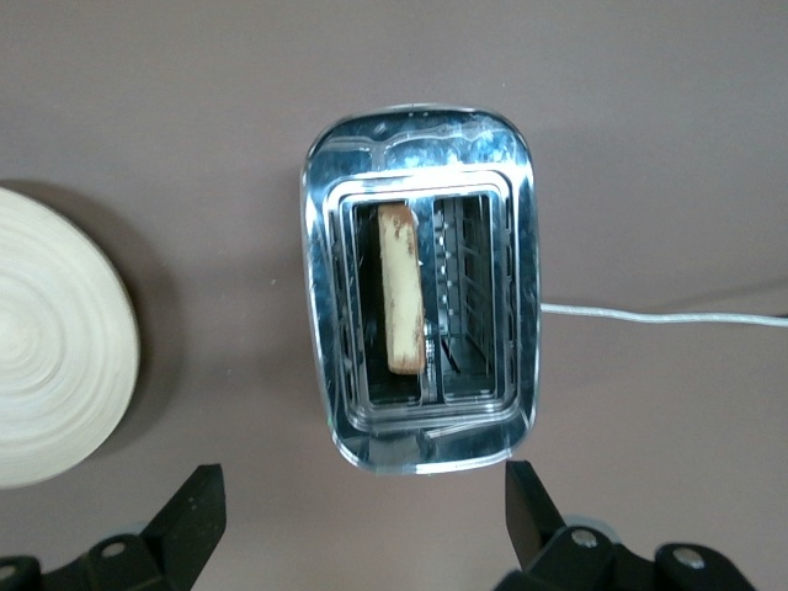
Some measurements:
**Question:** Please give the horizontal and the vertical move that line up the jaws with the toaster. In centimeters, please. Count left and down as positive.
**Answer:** [-2.6, -13.6]

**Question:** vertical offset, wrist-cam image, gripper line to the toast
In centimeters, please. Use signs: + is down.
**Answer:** -5.0

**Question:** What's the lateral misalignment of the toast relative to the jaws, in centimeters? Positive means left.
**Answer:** -1.6

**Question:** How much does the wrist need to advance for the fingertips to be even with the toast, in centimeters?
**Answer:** 12.4

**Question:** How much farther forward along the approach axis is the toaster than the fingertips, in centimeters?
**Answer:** 14.8

